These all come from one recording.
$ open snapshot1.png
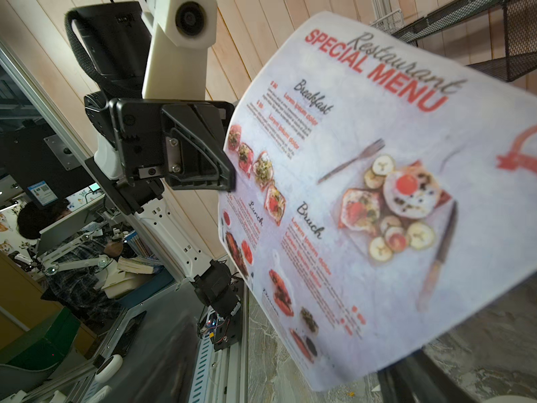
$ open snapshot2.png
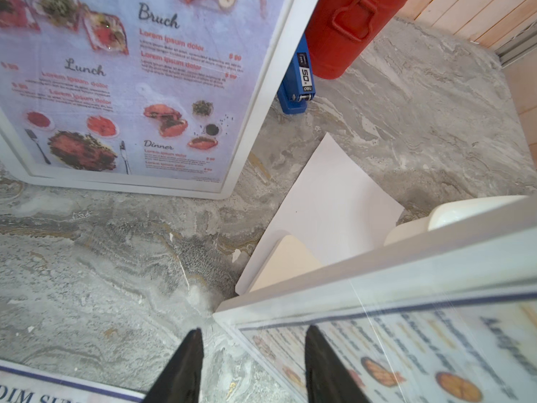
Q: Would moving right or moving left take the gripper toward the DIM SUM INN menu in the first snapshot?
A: Right.
